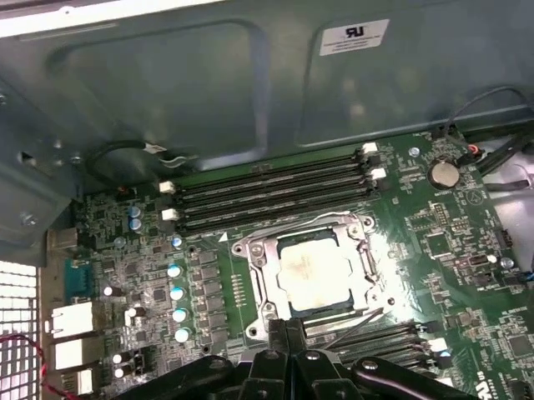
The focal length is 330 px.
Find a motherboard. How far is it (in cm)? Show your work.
Pixel: (177, 270)
Opposite edges: (49, 264), (517, 265)
Size in pixels = √((517 - 49)² + (265 - 264)²) = 468 px
Real size ≈ 31.6 cm
Depth = focal length · real size / size in pixels = 330 · 31.6 / 468 = 22.3 cm
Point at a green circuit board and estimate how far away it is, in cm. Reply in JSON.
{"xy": [436, 239], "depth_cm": 23.8}
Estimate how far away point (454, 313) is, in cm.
22.2
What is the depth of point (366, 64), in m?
0.176
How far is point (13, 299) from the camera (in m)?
0.173
